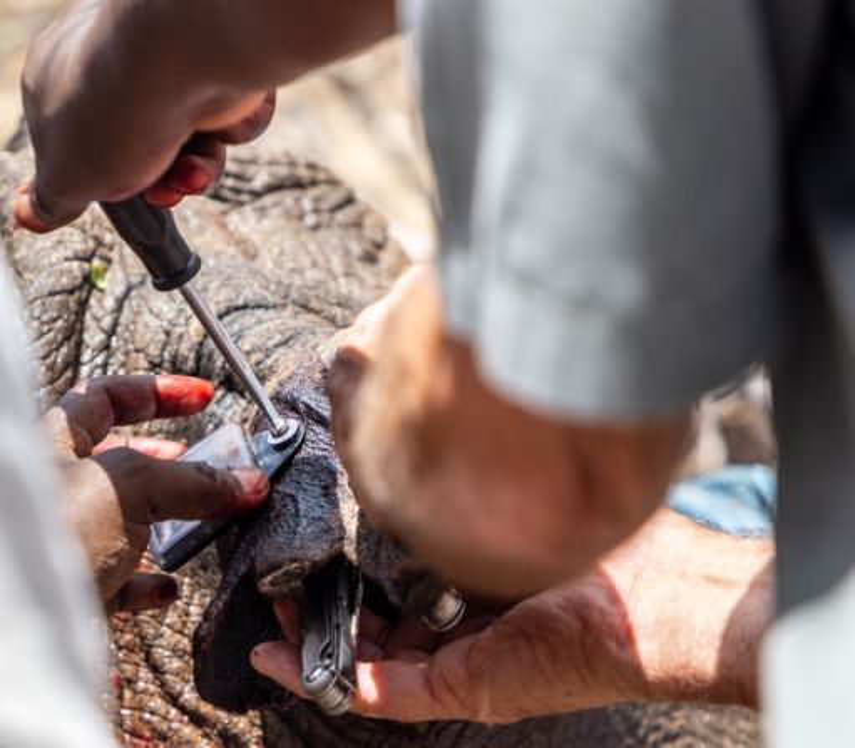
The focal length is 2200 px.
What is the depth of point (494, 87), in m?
0.626
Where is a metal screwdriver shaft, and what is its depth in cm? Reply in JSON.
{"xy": [233, 357], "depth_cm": 98.7}
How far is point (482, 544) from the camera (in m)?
0.675
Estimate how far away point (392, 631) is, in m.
0.978
